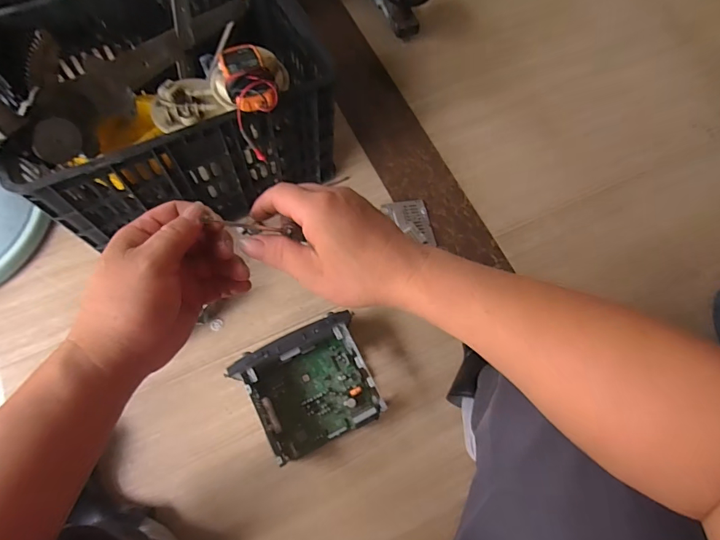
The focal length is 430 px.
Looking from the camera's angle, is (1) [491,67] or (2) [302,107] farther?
(1) [491,67]

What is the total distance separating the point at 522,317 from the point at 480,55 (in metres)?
1.01

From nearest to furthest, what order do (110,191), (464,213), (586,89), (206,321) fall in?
(110,191) < (206,321) < (464,213) < (586,89)

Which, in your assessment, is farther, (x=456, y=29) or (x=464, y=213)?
(x=456, y=29)

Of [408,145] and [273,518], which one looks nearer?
[273,518]

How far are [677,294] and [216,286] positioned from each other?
93.0cm

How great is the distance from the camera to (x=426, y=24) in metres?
1.11

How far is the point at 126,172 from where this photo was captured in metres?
0.65

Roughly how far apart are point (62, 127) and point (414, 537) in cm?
82.6

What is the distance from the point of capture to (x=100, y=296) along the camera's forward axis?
26.4cm

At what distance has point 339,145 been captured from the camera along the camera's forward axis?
3.157 feet

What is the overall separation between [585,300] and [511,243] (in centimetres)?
65.3

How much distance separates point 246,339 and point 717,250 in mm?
1004

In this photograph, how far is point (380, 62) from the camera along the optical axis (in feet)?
3.44

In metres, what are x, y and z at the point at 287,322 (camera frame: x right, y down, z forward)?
(-0.133, 0.097, 0.798)

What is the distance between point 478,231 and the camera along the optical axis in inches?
35.34

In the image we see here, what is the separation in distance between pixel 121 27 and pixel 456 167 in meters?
0.70

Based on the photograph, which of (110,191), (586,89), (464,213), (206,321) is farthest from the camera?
(586,89)

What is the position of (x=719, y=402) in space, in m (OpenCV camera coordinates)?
(0.186, 0.069, 0.224)

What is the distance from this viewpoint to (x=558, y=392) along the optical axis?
0.27 m

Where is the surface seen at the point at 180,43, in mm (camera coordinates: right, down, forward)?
(-305, -384, 734)

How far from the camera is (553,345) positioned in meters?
0.26

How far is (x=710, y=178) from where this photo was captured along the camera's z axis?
3.222ft
